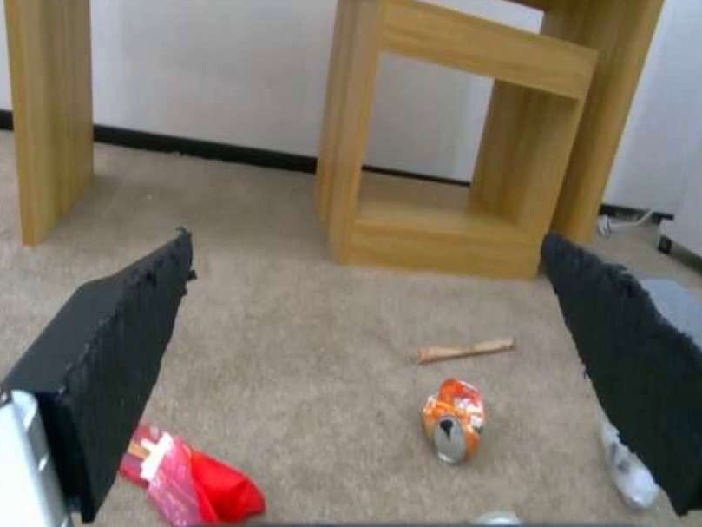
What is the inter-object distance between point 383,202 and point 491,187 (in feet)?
1.409

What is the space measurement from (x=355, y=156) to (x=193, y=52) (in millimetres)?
747

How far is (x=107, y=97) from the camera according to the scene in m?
1.327

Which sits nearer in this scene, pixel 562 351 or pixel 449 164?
pixel 562 351

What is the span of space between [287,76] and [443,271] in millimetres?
775

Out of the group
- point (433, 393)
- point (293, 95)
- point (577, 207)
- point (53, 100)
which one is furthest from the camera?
point (293, 95)

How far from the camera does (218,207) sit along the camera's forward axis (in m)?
1.148

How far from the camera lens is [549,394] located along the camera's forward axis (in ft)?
2.623

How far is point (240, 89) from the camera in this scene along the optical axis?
1.426 m

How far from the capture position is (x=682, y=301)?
0.300ft

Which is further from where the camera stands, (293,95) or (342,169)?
(293,95)

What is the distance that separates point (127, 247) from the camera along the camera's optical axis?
0.886m

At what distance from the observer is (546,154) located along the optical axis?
1.139m

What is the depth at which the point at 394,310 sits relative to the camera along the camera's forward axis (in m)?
0.916

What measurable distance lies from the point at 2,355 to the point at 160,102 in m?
0.954

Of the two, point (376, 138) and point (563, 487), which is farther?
point (376, 138)

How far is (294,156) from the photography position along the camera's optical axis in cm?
152.6

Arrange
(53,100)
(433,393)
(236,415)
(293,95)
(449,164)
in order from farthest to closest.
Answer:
(449,164), (293,95), (53,100), (433,393), (236,415)

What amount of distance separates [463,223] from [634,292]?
110.9 cm

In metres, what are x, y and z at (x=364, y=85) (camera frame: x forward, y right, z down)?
(0.926, 0.030, -0.301)

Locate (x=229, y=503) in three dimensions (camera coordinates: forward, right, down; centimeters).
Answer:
(46.3, -13.6, 20.1)

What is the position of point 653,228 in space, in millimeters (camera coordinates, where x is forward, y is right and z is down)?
(1977, 1415, -123)

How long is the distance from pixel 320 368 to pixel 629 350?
2.092 ft
